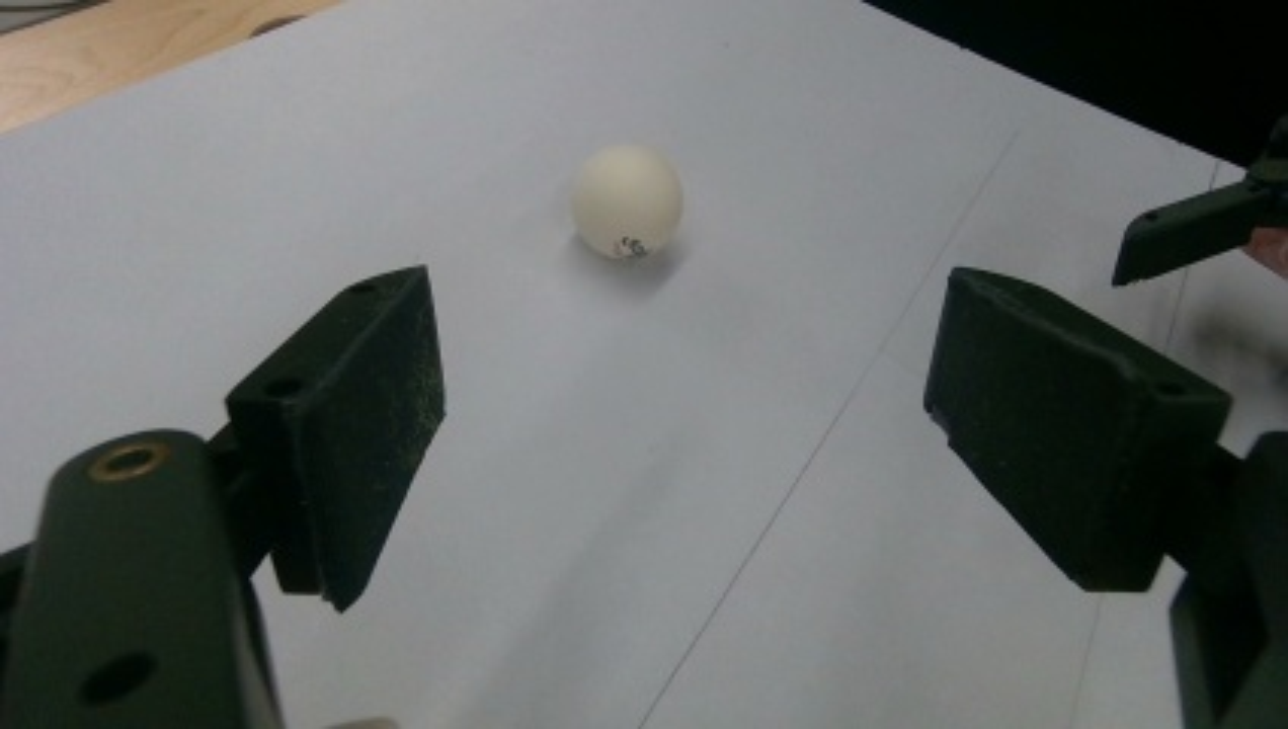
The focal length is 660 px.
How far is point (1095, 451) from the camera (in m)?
0.08
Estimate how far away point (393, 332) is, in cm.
8.9
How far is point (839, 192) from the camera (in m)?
0.29
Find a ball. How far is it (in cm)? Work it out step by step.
Position in the image: (627, 198)
Opposite edges: (627, 147), (627, 259)
Apparent size = 259 - 147 = 112 px
Real size ≈ 3.8 cm
Depth = focal length × real size / apparent size = 660 × 3.8 / 112 = 22.4 cm
